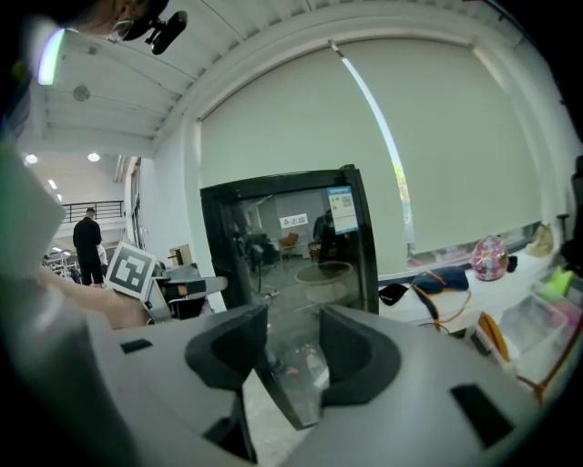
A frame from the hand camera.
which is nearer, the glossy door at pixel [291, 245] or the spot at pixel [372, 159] The glossy door at pixel [291, 245]
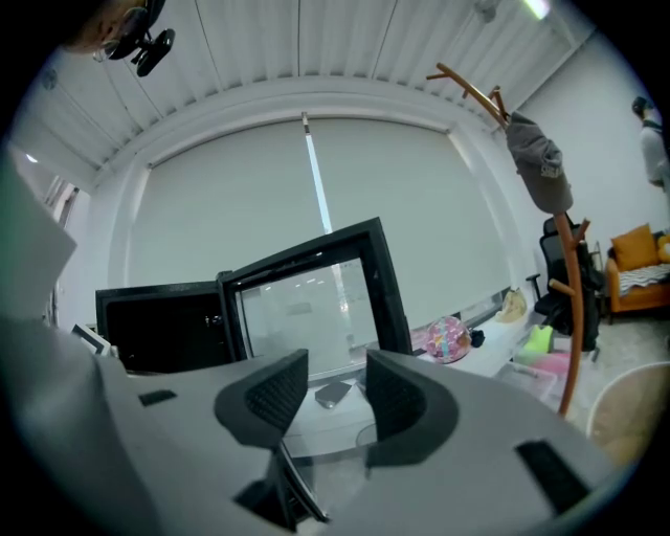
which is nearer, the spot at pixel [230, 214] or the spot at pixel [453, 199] The spot at pixel [230, 214]
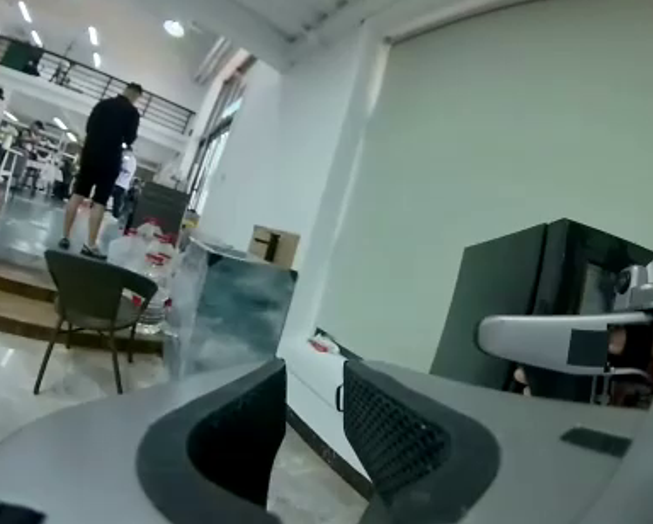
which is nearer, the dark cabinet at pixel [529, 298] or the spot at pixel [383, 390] The spot at pixel [383, 390]
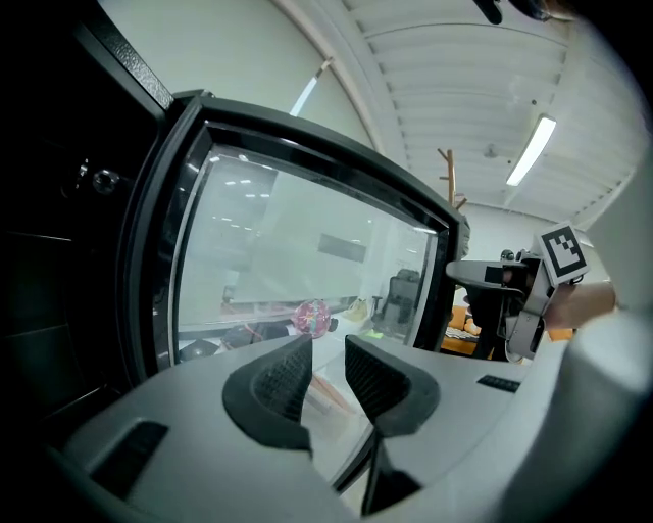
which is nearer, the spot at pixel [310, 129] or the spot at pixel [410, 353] The spot at pixel [410, 353]
